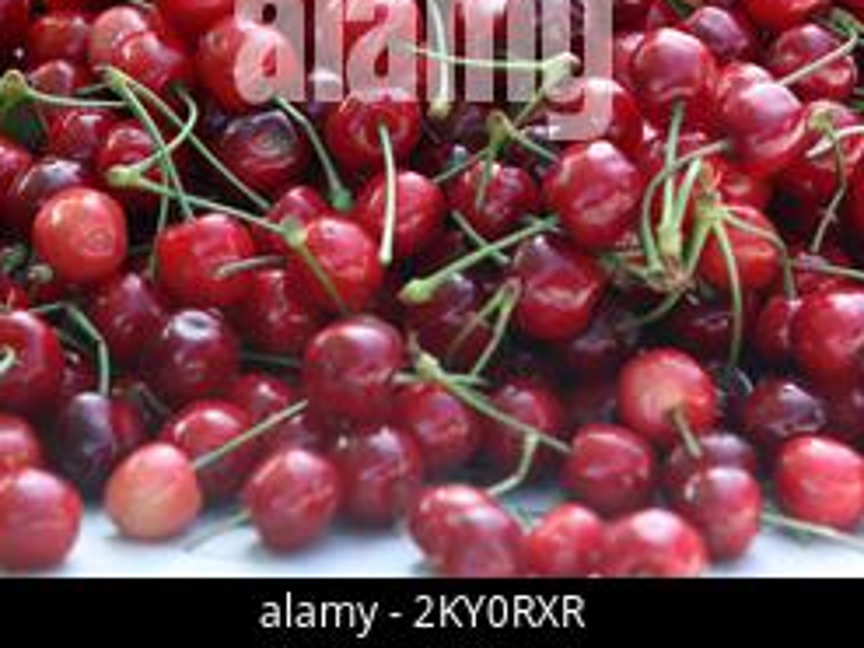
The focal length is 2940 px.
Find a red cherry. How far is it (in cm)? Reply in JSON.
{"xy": [33, 520], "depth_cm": 59.7}
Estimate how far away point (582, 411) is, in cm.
63.5
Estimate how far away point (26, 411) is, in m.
0.632
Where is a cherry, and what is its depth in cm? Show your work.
Position in the image: (351, 369)
Edge pixels: (330, 422), (372, 320)
Size in the image = √((372 − 330)² + (422 − 320)²) = 110 px
Physical size ≈ 2.3 cm
Depth = focal length × physical size / size in the image = 2940 × 2.3 / 110 = 61.5 cm
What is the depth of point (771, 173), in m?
0.642
